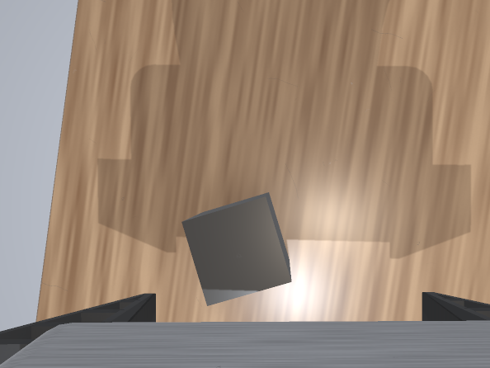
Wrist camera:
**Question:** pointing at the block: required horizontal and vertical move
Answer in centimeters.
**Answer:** Left 2.2 centimeters / up 2.3 centimeters

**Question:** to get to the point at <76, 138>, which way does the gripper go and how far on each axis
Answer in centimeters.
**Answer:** Left 11.9 centimeters / up 7.7 centimeters / forward 5.6 centimeters

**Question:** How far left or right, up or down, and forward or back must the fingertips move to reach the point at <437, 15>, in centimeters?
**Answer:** Right 8.4 centimeters / up 14.3 centimeters / forward 4.6 centimeters

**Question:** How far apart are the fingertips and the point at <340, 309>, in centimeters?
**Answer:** 6.0 centimeters

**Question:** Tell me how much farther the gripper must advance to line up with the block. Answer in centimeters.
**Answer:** 1.1 centimeters

